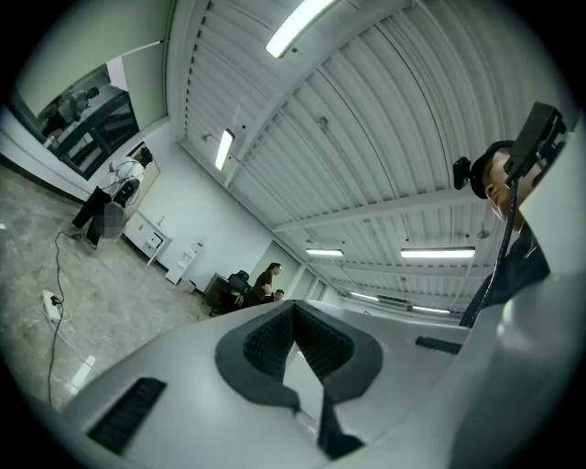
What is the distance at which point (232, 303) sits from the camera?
2779 millimetres

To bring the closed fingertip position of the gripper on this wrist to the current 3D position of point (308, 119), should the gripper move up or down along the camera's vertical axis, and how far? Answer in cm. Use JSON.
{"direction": "up", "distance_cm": 150.0}

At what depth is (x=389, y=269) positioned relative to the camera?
302.5 centimetres

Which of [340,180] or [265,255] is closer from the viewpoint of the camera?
[340,180]

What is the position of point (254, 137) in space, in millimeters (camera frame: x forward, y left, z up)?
(1869, 619, 1476)

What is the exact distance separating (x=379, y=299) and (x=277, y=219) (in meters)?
4.573

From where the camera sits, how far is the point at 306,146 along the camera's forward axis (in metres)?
1.817

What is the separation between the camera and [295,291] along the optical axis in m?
5.132

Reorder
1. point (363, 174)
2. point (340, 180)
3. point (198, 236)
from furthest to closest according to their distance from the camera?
point (198, 236) → point (340, 180) → point (363, 174)

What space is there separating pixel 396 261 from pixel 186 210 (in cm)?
544.1

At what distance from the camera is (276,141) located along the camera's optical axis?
1.968 meters

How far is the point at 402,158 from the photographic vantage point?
126.9cm

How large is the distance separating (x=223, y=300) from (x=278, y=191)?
2748mm

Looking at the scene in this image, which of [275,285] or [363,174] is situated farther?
[275,285]

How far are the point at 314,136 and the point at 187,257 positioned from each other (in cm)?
352.8

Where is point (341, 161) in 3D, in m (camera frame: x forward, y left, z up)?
(1.764, -0.656, 0.995)

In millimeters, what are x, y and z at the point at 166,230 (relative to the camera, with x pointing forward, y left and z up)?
(2826, 3277, 64)

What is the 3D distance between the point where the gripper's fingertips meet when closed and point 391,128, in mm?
1848

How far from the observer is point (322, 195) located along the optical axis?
97.31 inches

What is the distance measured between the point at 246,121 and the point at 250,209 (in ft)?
8.286

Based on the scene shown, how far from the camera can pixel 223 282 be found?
121.44 inches

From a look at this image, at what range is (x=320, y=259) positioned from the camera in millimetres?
5015

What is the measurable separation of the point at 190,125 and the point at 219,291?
4.164 m

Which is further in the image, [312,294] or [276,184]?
[312,294]

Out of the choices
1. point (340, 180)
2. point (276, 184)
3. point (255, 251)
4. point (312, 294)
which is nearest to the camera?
point (340, 180)

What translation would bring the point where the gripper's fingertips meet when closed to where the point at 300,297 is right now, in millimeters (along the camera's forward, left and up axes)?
(5148, -261, -2523)

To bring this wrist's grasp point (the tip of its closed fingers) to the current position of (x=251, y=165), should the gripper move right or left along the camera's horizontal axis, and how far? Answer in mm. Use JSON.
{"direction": "left", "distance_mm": 915}
